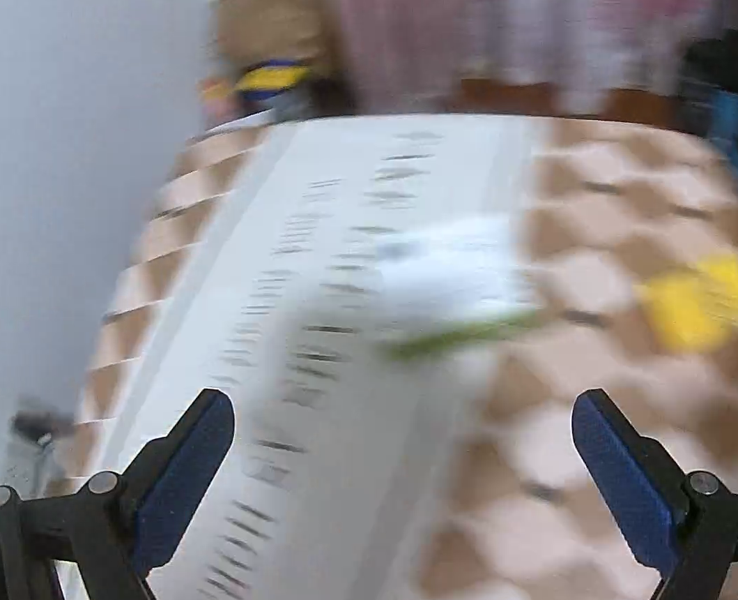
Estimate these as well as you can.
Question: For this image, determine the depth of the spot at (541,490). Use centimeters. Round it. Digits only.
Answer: 23

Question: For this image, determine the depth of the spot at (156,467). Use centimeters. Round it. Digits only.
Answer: 8

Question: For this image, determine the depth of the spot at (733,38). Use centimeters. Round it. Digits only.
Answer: 59

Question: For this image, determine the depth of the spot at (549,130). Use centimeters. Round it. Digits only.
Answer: 34

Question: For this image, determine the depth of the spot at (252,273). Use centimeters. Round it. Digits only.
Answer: 34

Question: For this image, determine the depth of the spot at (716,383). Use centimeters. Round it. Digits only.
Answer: 22

